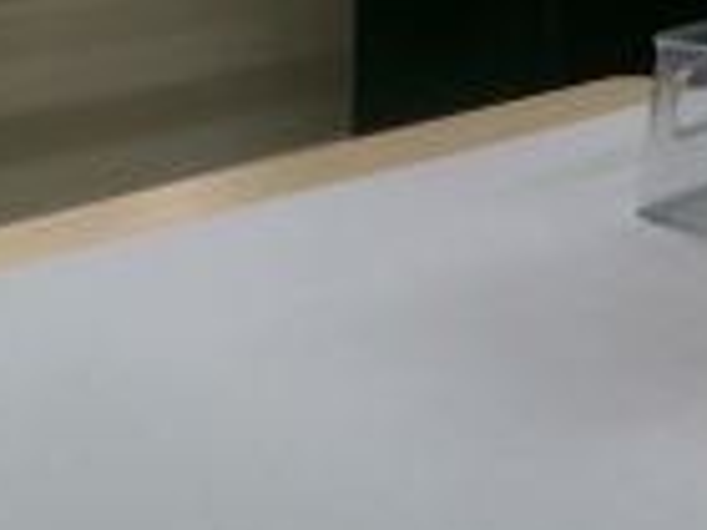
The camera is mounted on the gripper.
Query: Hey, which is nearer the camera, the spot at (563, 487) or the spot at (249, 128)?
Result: the spot at (563, 487)
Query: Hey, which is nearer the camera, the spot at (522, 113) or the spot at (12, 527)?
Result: the spot at (12, 527)
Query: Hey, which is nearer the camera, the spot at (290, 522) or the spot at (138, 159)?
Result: the spot at (290, 522)
